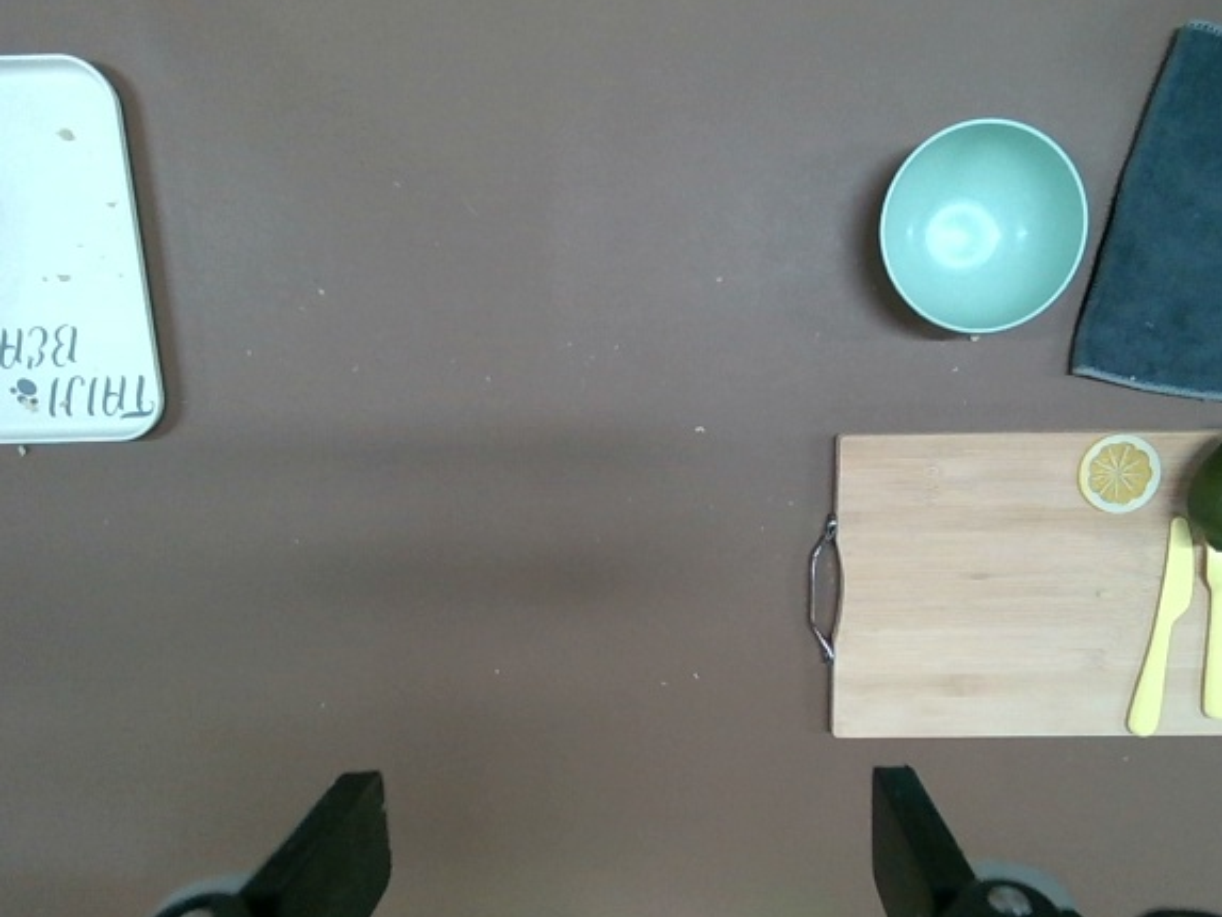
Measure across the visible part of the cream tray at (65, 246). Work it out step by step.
True size ≈ 26.9 cm
Edge pixels: (83, 60), (83, 442)
Apparent size = 442 - 60 = 382 px
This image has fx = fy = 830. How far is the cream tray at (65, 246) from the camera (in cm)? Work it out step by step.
Depth = focal length · true size / apparent size = 830 · 26.9 / 382 = 58.4 cm
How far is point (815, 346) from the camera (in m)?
0.596
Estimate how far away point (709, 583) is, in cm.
63.0
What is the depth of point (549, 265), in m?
0.589
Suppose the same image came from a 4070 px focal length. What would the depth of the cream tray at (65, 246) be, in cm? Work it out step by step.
Depth = focal length · true size / apparent size = 4070 · 26.9 / 382 = 286.6 cm
